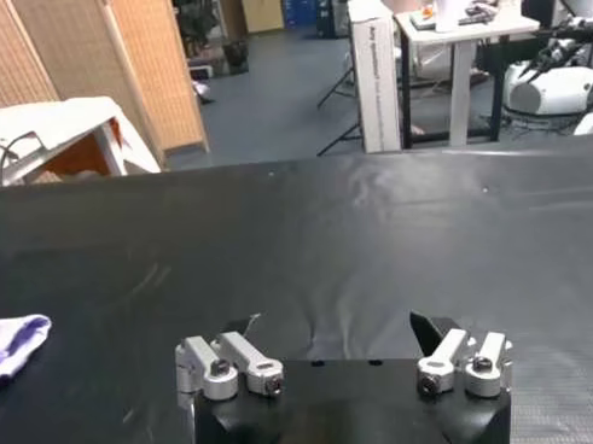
For the spot at pixel (544, 204) versus the spot at pixel (534, 409), closer to the camera is the spot at pixel (534, 409).
The distance from the spot at pixel (396, 140) to the spot at pixel (16, 346) is 115.5 cm.
The 3D distance between the spot at pixel (544, 204) and the spot at pixel (476, 226) comes to 8.4 cm.
The camera is separated from the spot at pixel (133, 80) by 213.6 cm.
Between the spot at pixel (476, 226) and the spot at pixel (394, 147), the one closer to the camera is the spot at pixel (476, 226).
Checking the spot at pixel (16, 346) against the spot at pixel (396, 140), the one with less depth is the spot at pixel (16, 346).
